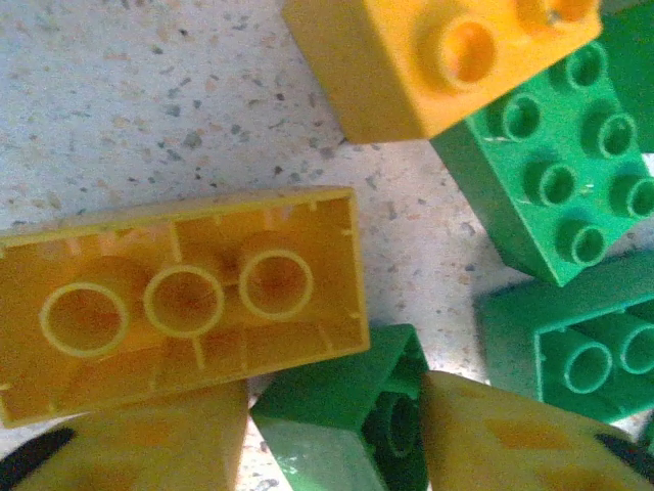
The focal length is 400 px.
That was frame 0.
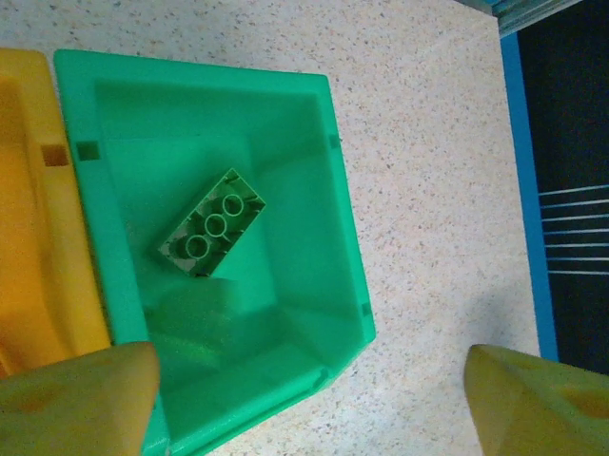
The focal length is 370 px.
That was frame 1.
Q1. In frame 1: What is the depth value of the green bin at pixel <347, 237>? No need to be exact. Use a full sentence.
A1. The depth of the green bin at pixel <347, 237> is 0.19 metres.

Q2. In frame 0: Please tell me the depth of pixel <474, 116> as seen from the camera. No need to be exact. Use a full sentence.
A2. Relative to the camera, pixel <474, 116> sits at a depth of 0.08 metres.

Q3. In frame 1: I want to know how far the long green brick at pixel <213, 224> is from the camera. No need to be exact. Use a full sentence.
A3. The scene depth at the long green brick at pixel <213, 224> is 0.21 metres.

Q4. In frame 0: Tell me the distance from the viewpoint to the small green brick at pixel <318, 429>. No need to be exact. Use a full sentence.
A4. In camera coordinates, the small green brick at pixel <318, 429> has a depth of 0.08 metres.

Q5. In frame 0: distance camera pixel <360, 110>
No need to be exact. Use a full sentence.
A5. Pixel <360, 110> is at a depth of 0.07 metres.

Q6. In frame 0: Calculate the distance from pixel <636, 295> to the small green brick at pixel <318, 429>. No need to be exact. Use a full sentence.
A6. distance from pixel <636, 295> to the small green brick at pixel <318, 429> is roughly 0.08 metres

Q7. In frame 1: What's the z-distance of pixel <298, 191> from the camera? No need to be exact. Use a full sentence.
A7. The camera sees pixel <298, 191> at a depth of 0.21 metres.

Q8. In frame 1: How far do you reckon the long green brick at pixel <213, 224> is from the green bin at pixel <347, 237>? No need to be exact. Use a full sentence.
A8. The actual distance between the long green brick at pixel <213, 224> and the green bin at pixel <347, 237> is close to 0.08 metres.

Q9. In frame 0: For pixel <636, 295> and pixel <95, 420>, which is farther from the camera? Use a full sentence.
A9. Measured from the camera, the farther of pixel <636, 295> and pixel <95, 420> is pixel <636, 295>.

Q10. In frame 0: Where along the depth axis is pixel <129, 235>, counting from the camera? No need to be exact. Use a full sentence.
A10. The distance between the lens and pixel <129, 235> is 0.07 metres.

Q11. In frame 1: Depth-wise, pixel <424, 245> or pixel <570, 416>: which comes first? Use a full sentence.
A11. In the depth comparison of pixel <424, 245> and pixel <570, 416>, the closer one is pixel <570, 416>.

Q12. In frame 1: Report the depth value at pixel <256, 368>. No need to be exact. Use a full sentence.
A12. Pixel <256, 368> appears at a camera distance of 0.22 metres.

